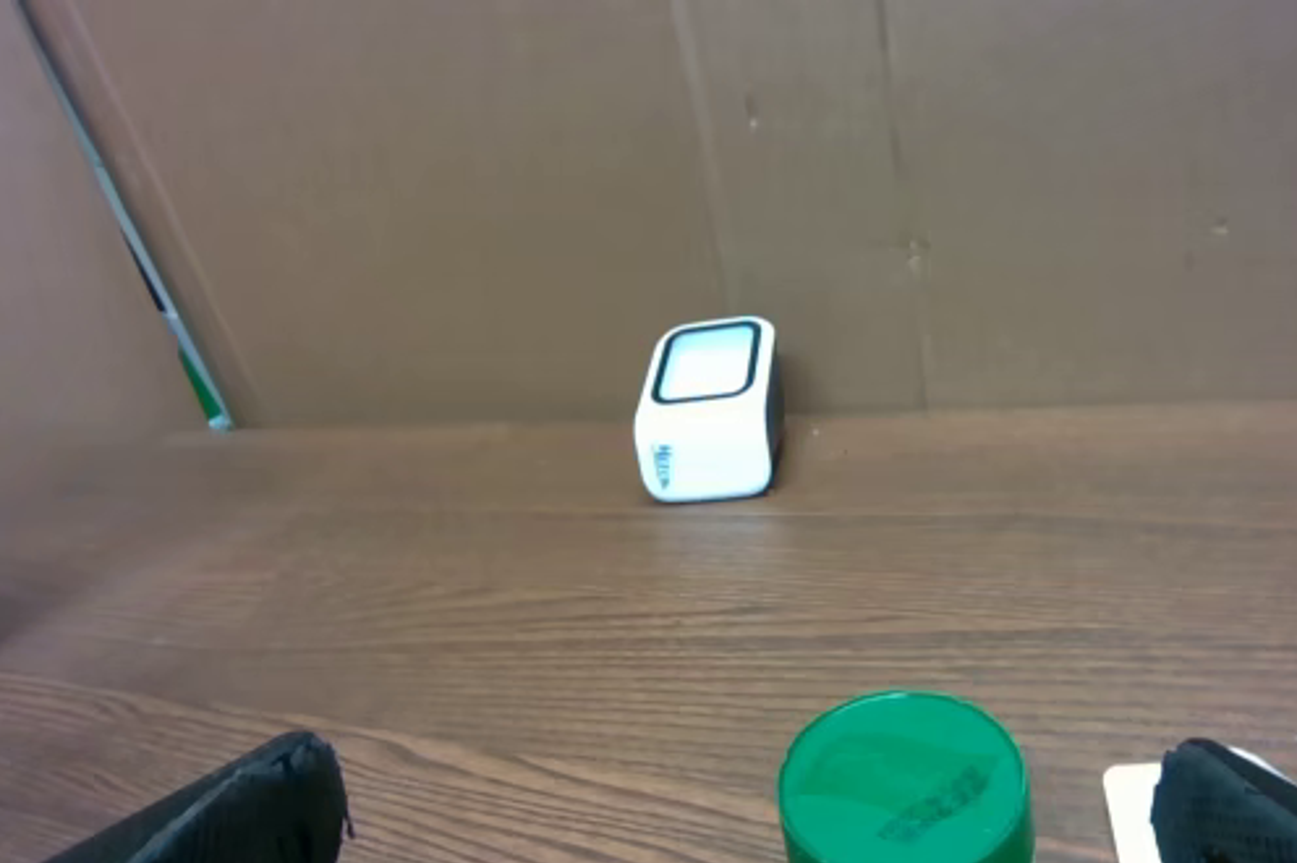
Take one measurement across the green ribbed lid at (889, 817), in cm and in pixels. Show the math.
True size ~ 6.1 cm
Edges: (783, 817), (1028, 817)
Size in pixels = 1028 - 783 = 245 px
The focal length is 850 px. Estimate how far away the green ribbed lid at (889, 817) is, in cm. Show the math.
Distance from the camera = focal length * true size / size in pixels = 850 * 6.1 / 245 = 21.2 cm
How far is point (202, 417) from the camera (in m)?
1.06
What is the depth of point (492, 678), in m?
0.43
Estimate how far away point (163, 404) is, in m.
1.02
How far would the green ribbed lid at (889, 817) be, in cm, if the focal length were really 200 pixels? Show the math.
Distance from the camera = focal length * true size / size in pixels = 200 * 6.1 / 245 = 5.0 cm
